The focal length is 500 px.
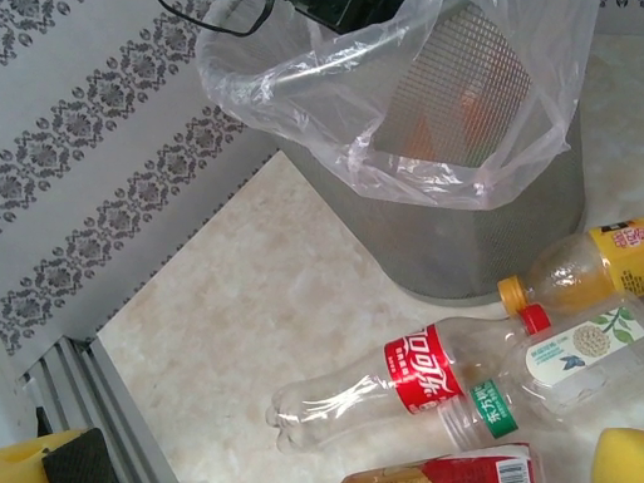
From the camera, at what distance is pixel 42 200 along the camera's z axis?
2.257ft

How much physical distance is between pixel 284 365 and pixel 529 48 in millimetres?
381

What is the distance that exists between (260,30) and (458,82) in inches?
8.56

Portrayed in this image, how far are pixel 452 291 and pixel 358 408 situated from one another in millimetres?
130

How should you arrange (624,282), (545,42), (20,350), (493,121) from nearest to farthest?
(545,42)
(493,121)
(624,282)
(20,350)

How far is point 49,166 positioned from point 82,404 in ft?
1.042

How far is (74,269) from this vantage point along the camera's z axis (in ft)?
2.435

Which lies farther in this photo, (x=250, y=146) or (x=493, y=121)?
(x=250, y=146)

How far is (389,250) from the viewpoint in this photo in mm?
415

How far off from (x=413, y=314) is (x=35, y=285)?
552mm

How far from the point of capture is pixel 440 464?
0.315m

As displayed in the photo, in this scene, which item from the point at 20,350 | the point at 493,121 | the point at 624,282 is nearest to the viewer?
the point at 493,121

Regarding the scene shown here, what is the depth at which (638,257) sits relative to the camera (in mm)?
341

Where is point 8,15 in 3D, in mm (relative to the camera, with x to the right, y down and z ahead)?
(-364, -262, 603)

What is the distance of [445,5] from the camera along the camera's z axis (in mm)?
220

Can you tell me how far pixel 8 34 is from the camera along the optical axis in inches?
23.97

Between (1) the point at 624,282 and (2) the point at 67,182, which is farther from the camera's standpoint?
(2) the point at 67,182

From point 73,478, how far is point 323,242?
52.7 centimetres

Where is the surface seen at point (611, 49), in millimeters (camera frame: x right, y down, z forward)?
(341, -226, 569)

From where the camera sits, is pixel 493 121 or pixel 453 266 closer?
pixel 493 121

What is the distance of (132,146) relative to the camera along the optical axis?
2.403 feet

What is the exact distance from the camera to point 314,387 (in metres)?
0.420

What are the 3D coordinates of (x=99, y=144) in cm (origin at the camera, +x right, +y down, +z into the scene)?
(-30.7, -13.3, 70.6)
